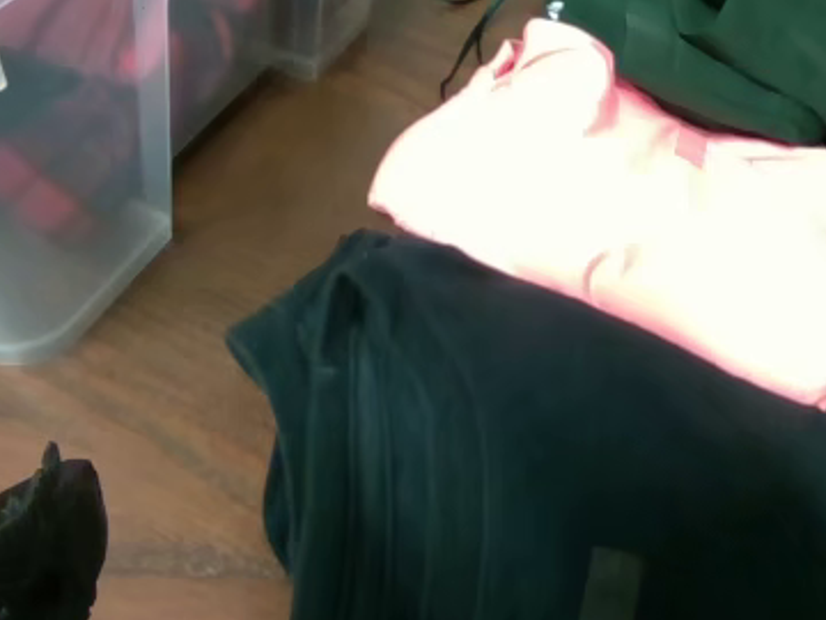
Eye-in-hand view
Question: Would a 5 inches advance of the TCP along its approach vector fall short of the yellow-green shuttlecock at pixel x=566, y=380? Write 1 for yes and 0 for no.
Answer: Not visible

